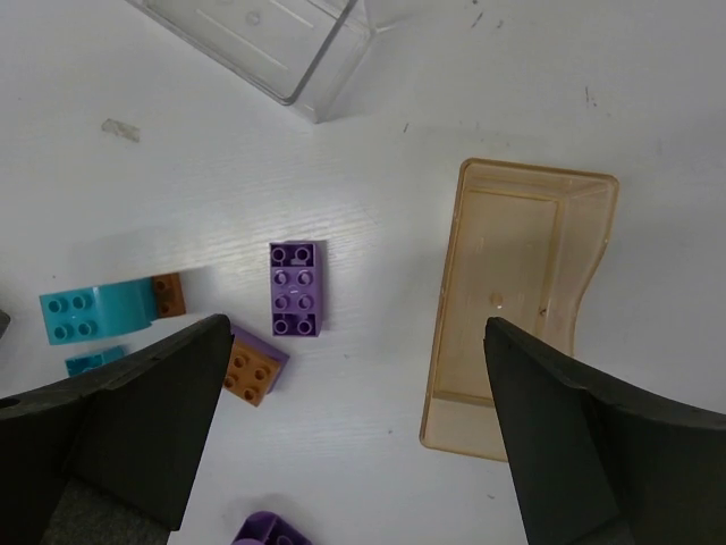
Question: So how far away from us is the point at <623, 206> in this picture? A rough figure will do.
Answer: 285 millimeters.

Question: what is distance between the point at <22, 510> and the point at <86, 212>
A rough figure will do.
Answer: 316 millimeters.

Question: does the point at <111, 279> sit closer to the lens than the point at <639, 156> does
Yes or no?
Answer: No.

